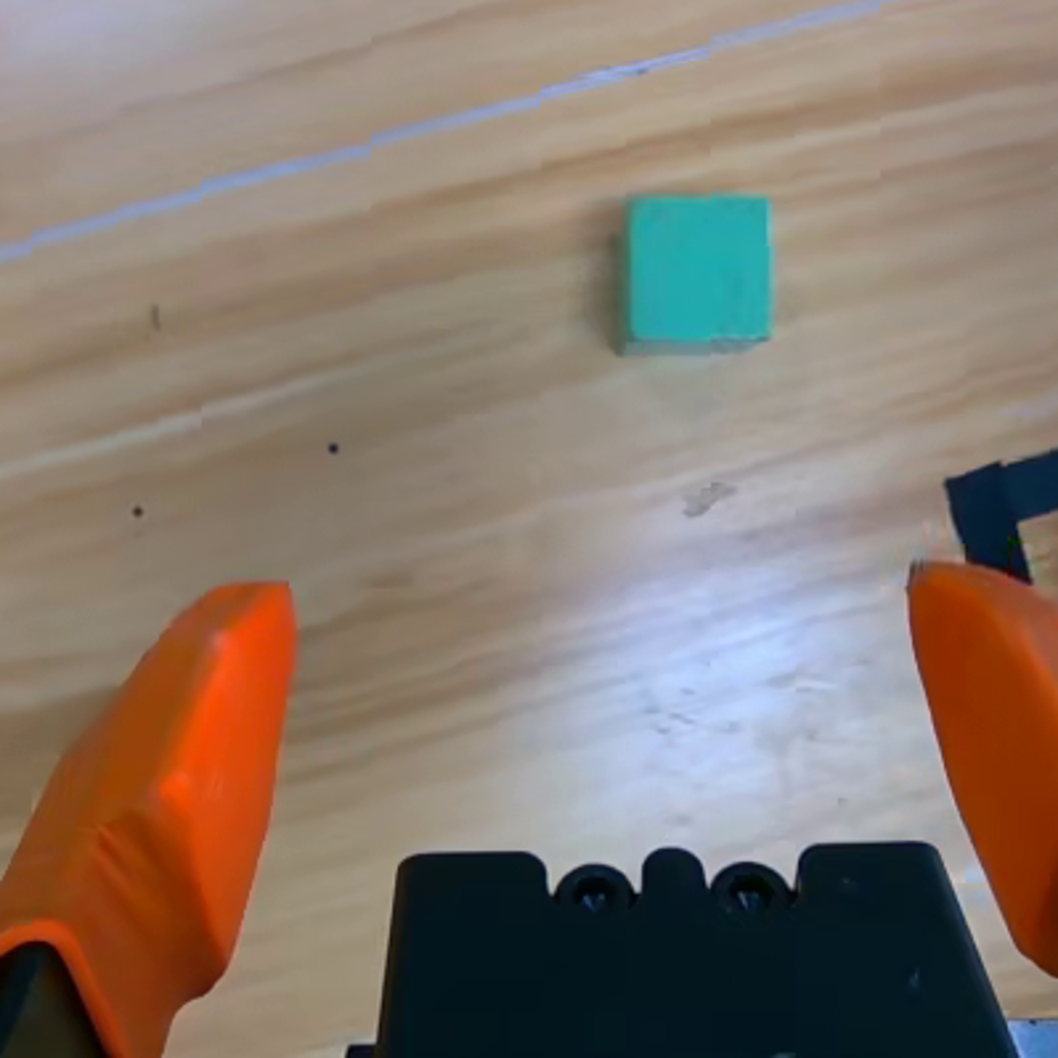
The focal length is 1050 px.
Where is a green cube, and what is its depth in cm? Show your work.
Pixel: (696, 250)
Endpoints: (698, 197), (698, 348)
Span in pixels = 348 − 197 = 151 px
Physical span ≈ 4.2 cm
Depth = focal length × physical span ÷ span in pixels = 1050 × 4.2 ÷ 151 = 29.2 cm
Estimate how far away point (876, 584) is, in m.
0.344
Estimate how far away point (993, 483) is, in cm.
34.2
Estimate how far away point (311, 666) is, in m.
0.343
